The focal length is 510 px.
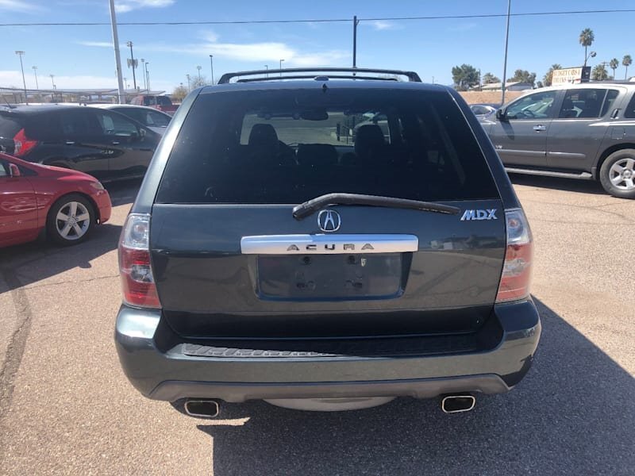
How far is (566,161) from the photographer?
916 centimetres

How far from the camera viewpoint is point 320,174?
2293 millimetres

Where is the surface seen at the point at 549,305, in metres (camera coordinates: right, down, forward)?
(1.98, 0.57, 4.33)

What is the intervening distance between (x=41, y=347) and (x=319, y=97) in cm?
272

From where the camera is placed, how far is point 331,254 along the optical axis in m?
2.11

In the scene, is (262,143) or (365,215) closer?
(365,215)

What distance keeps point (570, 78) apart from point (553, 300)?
46.2 m

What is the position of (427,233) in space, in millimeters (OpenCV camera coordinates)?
(464, -18, 2146)

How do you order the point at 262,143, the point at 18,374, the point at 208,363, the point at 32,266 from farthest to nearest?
the point at 32,266 > the point at 18,374 > the point at 262,143 > the point at 208,363

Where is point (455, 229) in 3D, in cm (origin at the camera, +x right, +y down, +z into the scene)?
(59, -4, 217)

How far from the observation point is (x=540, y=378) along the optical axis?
3.18m

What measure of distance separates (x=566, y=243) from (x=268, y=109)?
478 centimetres

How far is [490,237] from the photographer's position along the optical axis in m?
2.20

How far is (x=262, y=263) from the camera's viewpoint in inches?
84.4

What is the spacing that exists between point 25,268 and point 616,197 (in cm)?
892

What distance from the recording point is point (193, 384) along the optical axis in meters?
2.12

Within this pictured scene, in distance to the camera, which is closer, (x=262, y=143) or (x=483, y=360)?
(x=483, y=360)

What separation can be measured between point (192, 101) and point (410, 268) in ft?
4.58

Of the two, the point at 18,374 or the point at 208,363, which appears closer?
the point at 208,363

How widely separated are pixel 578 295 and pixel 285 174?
343 cm

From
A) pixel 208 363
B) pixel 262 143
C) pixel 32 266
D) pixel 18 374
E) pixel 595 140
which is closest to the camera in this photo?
pixel 208 363

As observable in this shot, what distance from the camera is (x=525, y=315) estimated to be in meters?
2.24

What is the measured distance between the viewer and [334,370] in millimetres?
2090
